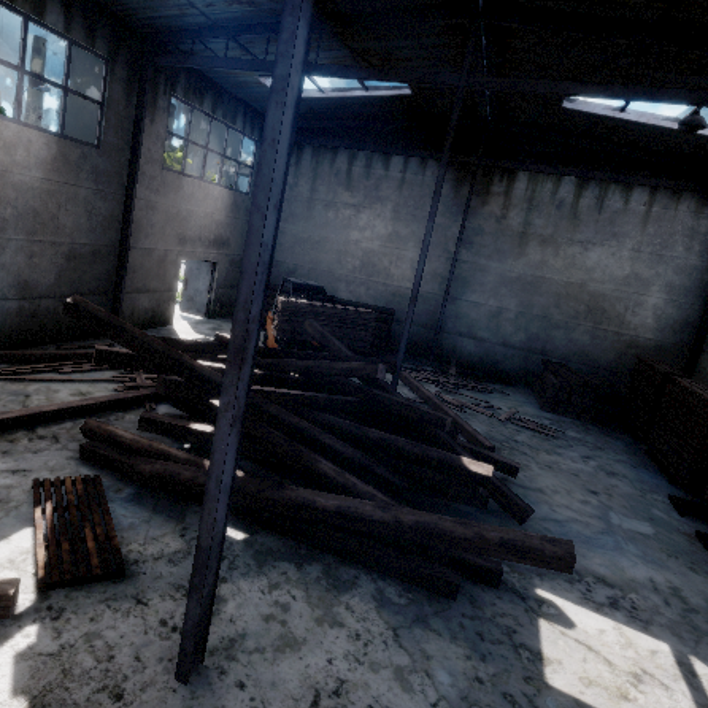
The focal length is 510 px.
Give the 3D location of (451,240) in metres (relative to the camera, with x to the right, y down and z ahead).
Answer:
(3.48, -4.18, 18.74)

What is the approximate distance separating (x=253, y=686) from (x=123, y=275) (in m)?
11.5

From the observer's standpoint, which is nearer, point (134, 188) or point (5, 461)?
point (5, 461)

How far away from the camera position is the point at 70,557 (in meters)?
5.00

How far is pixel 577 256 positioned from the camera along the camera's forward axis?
58.4 ft

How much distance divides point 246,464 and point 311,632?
3.44 metres

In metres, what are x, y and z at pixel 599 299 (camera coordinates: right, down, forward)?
(8.12, -1.90, 17.84)

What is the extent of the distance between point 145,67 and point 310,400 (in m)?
10.0

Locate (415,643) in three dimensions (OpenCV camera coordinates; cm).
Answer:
(58, 284, 524)

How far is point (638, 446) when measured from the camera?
46.1 ft

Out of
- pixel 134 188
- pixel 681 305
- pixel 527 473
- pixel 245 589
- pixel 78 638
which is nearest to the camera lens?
pixel 78 638

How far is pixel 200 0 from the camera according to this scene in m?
10.3

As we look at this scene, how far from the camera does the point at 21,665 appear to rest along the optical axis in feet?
12.8

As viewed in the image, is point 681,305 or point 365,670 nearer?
point 365,670

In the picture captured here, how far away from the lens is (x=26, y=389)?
350 inches

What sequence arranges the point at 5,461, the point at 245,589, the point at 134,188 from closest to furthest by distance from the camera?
the point at 245,589, the point at 5,461, the point at 134,188

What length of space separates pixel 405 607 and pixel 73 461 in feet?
15.9

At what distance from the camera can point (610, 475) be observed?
449 inches

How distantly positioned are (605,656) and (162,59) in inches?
562

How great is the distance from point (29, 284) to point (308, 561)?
357 inches

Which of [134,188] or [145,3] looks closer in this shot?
[145,3]

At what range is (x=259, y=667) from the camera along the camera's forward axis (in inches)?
177

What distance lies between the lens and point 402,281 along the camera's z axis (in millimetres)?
19441
